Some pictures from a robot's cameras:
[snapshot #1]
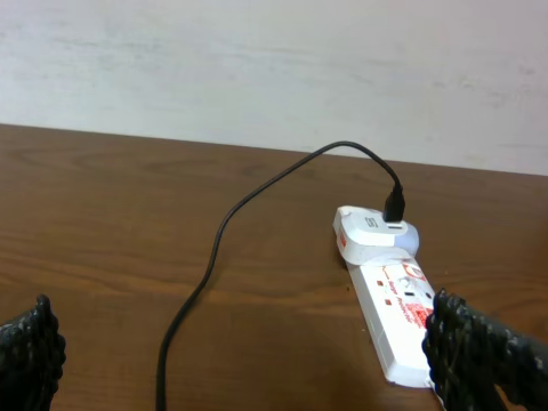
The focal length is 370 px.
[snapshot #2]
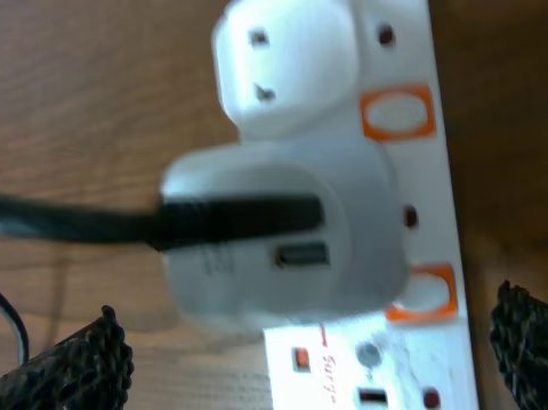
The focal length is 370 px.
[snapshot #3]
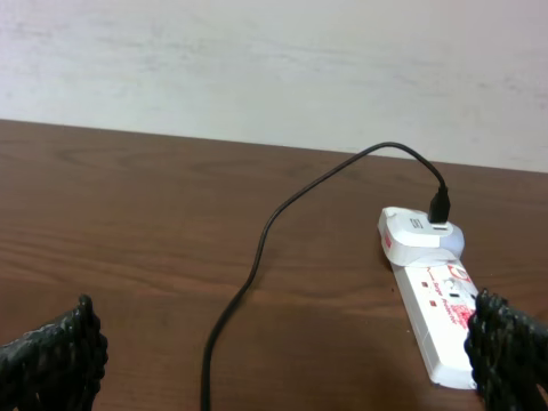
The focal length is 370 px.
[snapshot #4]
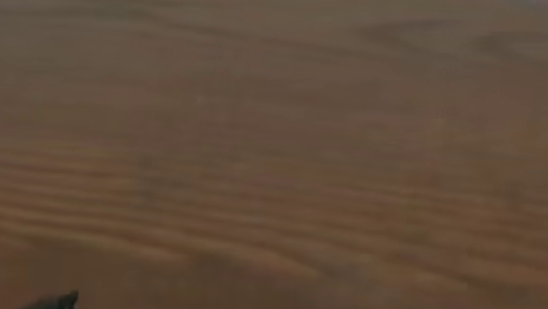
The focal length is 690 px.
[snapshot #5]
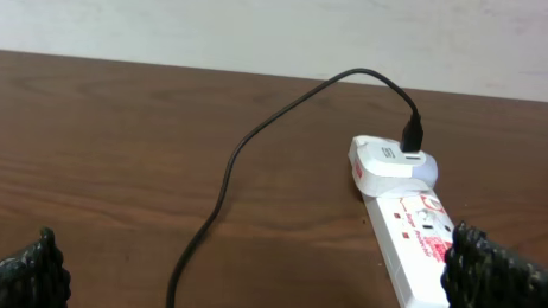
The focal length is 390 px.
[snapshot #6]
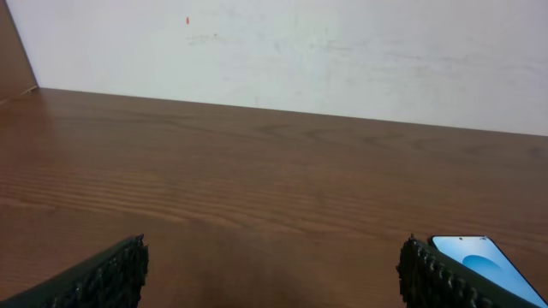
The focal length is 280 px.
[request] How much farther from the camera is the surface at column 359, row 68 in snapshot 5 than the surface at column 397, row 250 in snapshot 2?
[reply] 52.8 centimetres
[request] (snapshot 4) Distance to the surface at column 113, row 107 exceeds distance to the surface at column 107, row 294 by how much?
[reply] approx. 11.9 centimetres
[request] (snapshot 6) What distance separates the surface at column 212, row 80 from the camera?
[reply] approx. 58.6 centimetres
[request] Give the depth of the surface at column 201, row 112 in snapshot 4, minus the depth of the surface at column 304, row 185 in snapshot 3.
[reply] -6.6 centimetres
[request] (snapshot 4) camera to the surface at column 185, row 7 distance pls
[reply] approx. 55.6 centimetres
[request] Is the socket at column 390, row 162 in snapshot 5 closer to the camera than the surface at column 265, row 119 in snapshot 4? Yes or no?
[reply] yes
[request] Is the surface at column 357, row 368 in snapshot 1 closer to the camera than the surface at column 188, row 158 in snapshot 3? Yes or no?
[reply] yes
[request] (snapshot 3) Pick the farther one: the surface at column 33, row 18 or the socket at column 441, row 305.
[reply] the surface at column 33, row 18
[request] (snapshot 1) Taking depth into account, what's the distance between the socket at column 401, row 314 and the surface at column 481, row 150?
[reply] approx. 45.4 centimetres
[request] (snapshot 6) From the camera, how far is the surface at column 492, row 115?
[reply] approx. 60.6 centimetres
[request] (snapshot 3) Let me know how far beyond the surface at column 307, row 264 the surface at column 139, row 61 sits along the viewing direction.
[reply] approx. 18.6 centimetres
